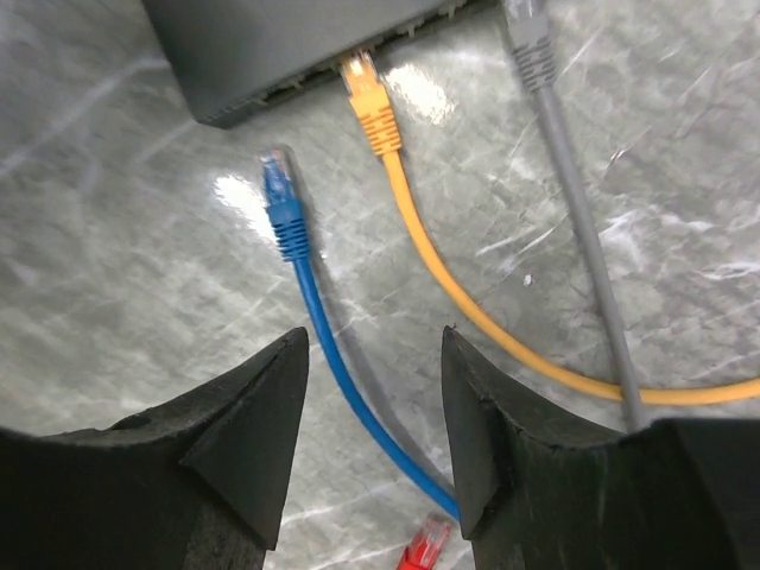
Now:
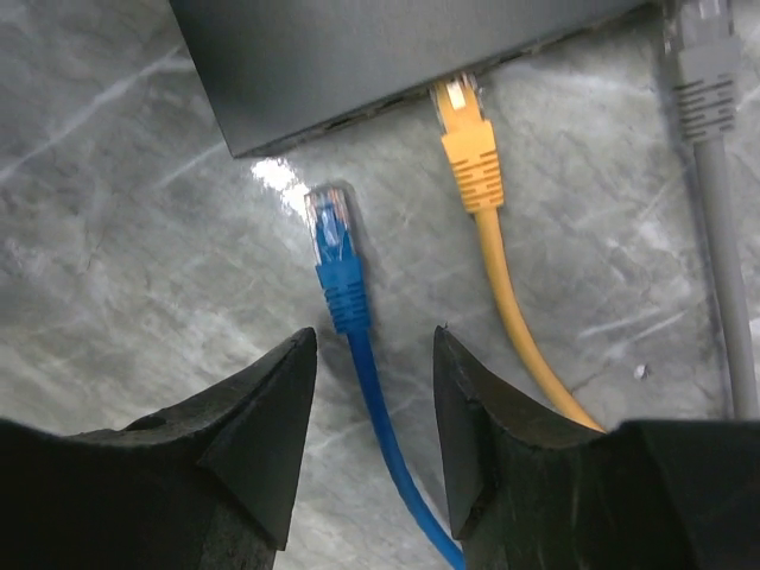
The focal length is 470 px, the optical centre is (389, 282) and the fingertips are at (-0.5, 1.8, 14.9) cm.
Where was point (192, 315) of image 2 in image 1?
[171, 265]
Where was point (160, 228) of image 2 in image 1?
[143, 194]
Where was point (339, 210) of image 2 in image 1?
[280, 164]
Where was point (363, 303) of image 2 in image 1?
[304, 236]
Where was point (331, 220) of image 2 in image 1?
[275, 171]
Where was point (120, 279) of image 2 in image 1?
[111, 240]
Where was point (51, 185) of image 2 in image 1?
[54, 165]
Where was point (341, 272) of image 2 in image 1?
[285, 211]
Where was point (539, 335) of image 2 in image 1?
[446, 256]
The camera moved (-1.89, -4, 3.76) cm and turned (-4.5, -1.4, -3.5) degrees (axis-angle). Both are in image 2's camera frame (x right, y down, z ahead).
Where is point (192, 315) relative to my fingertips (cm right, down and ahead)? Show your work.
In image 1: (171, 265)
Lens distortion: small
Corrected for the turn = (171, 265) rotated by (4.5, 1.4, 3.5) degrees = (186, 215)
Shift in y = 215 - 315 = -100 px
Pixels from centre = 215 - 282 = -67 px
Depth = (focal length * move down - pixels from centre * move ahead) / shift = (470 * (-4) - (-67) * 3.76) / (-100) = (-1880 - (-251.92)) / (-100) = -1628.08 / (-100) = 16.3 cm
Right of the camera = (x - centre x) * depth / focal length = (192 - 389) * 16.3 / 470 = -6.8 cm
Down from the camera = (y - centre y) * depth / focal length = (315 - 282) * 16.3 / 470 = 1.1 cm
From the fingertips = (right, down, depth) - fingertips = (-6.8, 1.1, 16.3) - (-0.5, 1.8, 14.9) = (-6.3, -0.7, 1.4) cm
Between the fingers? no
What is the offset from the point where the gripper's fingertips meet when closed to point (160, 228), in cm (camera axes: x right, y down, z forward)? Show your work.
In image 1: (143, 194)
Lens distortion: small
Corrected for the turn = (143, 194) rotated by (4.5, 1.4, 3.5) degrees = (160, 142)
Shift in y = 142 - 228 = -86 px
Pixels from centre = 142 - 282 = -140 px
Depth = (focal length * move down - pixels from centre * move ahead) / shift = (470 * (-4) - (-140) * 3.76) / (-86) = (-1880 - (-526.4)) / (-86) = -1353.6 / (-86) = 15.7 cm
Right of the camera = (x - centre x) * depth / focal length = (160 - 389) * 15.7 / 470 = -7.6 cm
Down from the camera = (y - centre y) * depth / focal length = (228 - 282) * 15.7 / 470 = -1.8 cm
From the fingertips = (right, down, depth) - fingertips = (-7.6, -1.8, 15.7) - (-0.5, 1.8, 14.9) = (-7.1, -3.6, 0.8) cm
Between the fingers? no
